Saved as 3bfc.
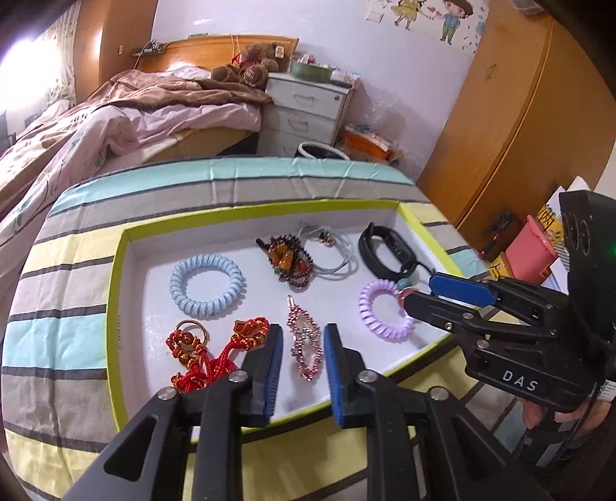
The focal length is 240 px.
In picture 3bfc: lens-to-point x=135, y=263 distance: 15.6cm
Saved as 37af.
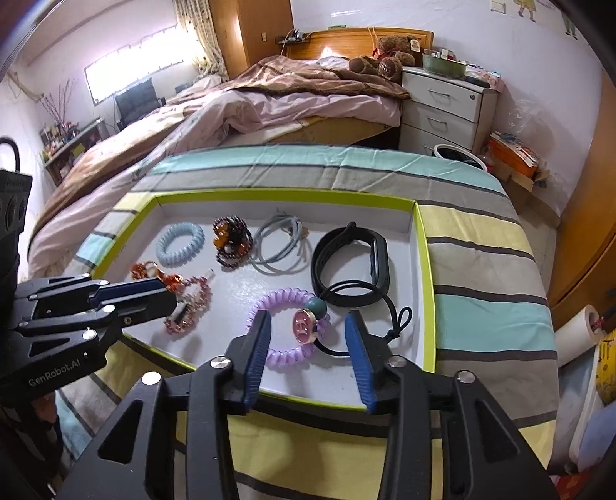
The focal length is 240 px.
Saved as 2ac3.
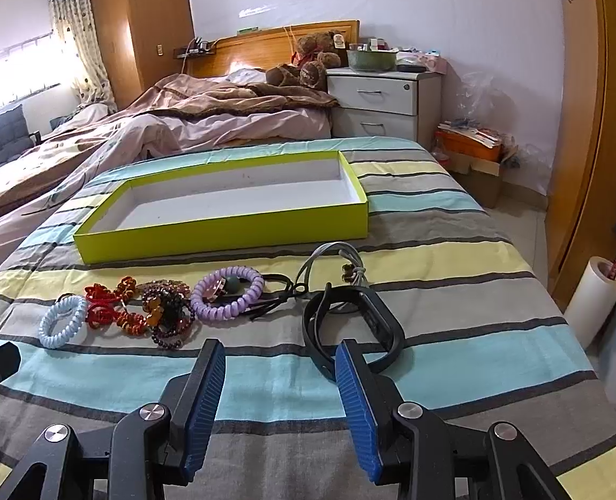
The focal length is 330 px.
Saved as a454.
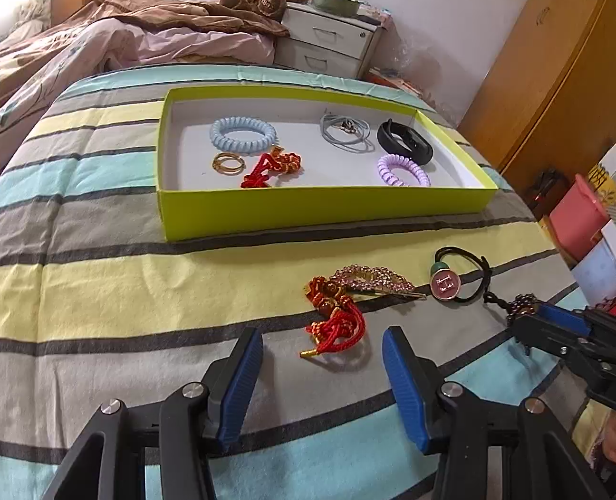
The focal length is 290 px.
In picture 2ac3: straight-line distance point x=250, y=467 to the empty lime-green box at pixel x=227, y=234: 18.7cm
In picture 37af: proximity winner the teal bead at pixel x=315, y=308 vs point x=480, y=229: The teal bead at pixel x=315, y=308
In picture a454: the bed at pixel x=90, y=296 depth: 11.4cm
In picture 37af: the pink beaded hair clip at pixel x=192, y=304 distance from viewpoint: 16.6cm
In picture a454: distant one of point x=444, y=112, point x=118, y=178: Point x=444, y=112
